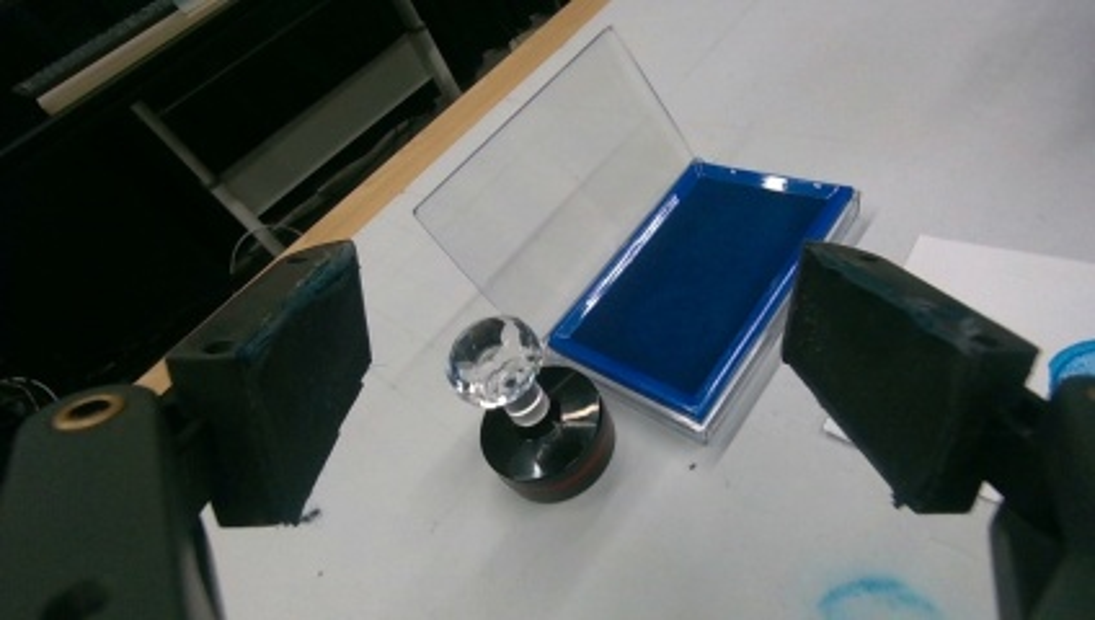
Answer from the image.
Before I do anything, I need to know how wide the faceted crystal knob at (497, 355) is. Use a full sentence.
The faceted crystal knob at (497, 355) is approximately 1.2 inches in width.
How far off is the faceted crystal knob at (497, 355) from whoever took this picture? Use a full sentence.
By my estimate, the faceted crystal knob at (497, 355) is 7.5 inches from the camera.
